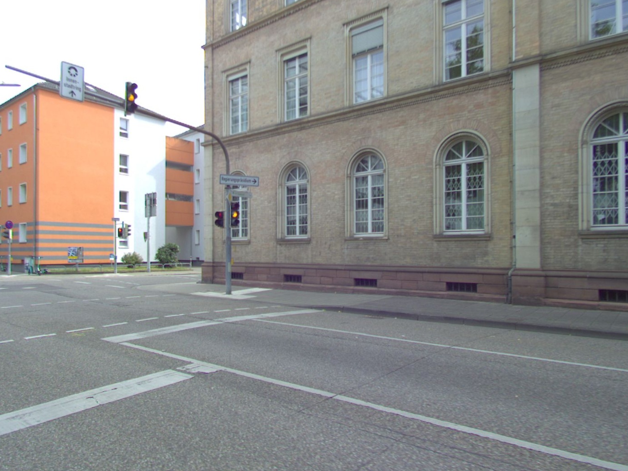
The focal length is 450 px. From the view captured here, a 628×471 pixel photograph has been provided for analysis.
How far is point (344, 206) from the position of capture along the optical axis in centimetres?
1523

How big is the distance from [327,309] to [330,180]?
207 inches

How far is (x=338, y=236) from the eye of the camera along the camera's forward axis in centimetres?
1529

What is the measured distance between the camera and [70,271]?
28772mm

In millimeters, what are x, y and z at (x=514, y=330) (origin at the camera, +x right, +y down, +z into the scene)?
(3793, 1754, 8931)

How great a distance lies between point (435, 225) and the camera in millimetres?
13302

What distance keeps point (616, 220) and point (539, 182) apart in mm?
1921

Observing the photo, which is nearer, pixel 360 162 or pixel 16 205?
pixel 360 162

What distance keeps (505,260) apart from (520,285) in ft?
2.93

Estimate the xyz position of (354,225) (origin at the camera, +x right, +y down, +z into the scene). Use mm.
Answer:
(1333, -324, 15156)

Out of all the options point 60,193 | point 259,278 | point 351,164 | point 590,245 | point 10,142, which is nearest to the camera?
point 590,245

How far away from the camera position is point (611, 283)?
10.5 meters

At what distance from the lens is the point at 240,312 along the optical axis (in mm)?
10472

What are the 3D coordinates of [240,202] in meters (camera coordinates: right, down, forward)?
(-3.03, -1.28, 18.24)

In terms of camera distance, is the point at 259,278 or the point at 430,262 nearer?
the point at 430,262

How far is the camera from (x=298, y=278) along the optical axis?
16.6 metres

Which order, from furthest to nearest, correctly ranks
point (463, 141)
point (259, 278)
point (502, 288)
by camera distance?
1. point (259, 278)
2. point (463, 141)
3. point (502, 288)

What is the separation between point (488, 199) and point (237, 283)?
9.87m

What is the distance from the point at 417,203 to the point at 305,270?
15.2 ft

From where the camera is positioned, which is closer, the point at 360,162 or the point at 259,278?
the point at 360,162

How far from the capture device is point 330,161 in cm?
1555

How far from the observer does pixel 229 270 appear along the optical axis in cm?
1830

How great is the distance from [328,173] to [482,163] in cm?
483
